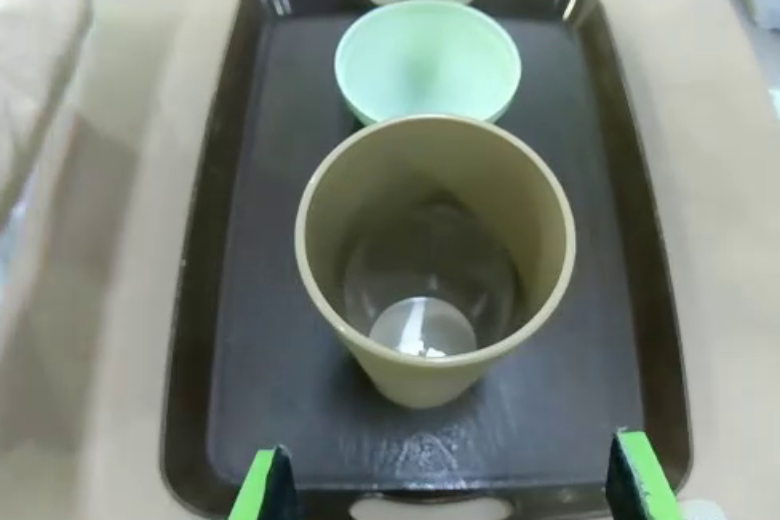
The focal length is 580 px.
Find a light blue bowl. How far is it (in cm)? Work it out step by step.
Pixel: (414, 58)
Edge pixels: (334, 63), (518, 59)
Size in the image = sqrt((518 - 334)**2 + (63 - 59)**2) = 184 px
Physical size ~ 11.7 cm
Depth = focal length * physical size / size in the image = 580 * 11.7 / 184 = 36.9 cm
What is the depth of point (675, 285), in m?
0.354
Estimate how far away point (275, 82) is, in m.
0.423
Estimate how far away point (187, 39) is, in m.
0.450
